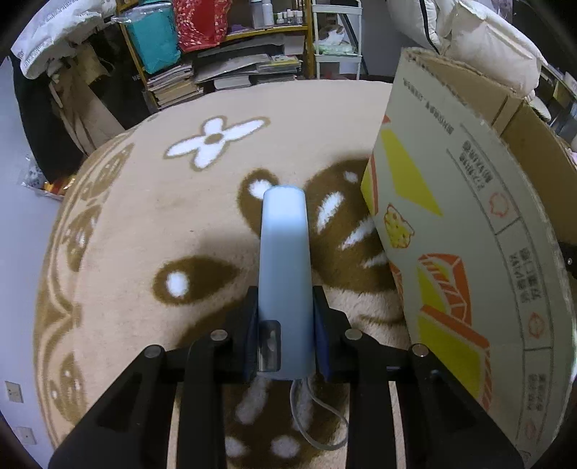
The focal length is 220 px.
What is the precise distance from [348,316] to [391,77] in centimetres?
142.0

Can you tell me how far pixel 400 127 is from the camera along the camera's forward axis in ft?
0.282

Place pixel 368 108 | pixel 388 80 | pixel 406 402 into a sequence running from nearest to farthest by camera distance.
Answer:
pixel 406 402
pixel 368 108
pixel 388 80

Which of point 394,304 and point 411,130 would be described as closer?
point 411,130

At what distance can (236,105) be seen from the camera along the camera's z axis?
0.819ft

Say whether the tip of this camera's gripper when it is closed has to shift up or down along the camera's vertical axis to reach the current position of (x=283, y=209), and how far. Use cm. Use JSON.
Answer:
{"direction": "up", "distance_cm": 5.0}

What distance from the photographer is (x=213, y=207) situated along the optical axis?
6.46 inches

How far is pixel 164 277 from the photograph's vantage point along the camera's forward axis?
140 mm

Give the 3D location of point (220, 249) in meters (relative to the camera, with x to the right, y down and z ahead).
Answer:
(-0.044, 0.009, 0.147)

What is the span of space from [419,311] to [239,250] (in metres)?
0.117

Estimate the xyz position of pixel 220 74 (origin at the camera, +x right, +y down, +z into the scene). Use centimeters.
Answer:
(-26.0, -64.6, 69.3)

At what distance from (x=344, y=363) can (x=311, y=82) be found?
1.131 ft

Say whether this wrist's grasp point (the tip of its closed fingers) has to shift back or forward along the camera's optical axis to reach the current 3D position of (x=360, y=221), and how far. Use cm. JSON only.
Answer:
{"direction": "forward", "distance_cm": 2.1}

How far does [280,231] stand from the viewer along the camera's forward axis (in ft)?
0.393

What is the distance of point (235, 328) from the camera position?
0.262 feet

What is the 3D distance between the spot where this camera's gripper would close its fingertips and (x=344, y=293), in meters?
0.037

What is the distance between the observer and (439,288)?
8.2 centimetres

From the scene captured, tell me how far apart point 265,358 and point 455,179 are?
10.3cm

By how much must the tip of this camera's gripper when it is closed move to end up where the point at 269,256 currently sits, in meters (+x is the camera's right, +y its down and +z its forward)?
(-0.008, -0.024, -0.018)

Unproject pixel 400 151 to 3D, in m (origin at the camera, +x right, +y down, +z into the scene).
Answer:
(0.056, -0.041, 0.093)

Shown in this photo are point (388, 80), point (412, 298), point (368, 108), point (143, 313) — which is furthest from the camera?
point (388, 80)

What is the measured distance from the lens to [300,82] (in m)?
0.276

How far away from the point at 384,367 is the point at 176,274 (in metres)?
0.137

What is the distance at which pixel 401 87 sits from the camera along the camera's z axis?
7.2 centimetres

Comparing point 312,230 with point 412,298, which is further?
point 312,230

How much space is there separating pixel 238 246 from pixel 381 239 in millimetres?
96
